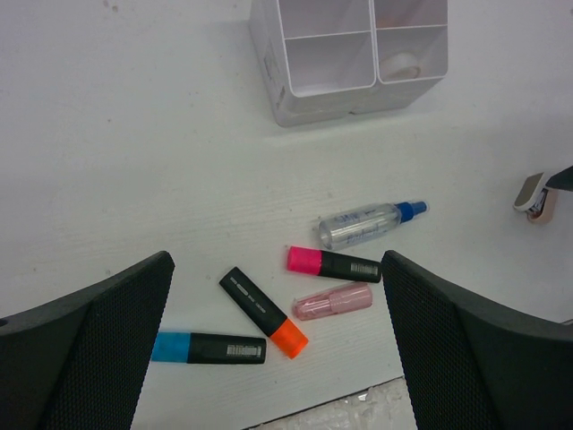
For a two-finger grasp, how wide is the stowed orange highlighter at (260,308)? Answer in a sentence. The width of the stowed orange highlighter at (260,308) is 2.6 centimetres.
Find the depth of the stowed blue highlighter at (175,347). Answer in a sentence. In camera coordinates, the stowed blue highlighter at (175,347) has a depth of 31.5 centimetres.
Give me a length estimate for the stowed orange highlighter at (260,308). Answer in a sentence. Judging from the image, the stowed orange highlighter at (260,308) is about 10.4 centimetres long.
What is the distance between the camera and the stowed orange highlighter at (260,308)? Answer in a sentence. The stowed orange highlighter at (260,308) appears at a camera distance of 34.0 centimetres.
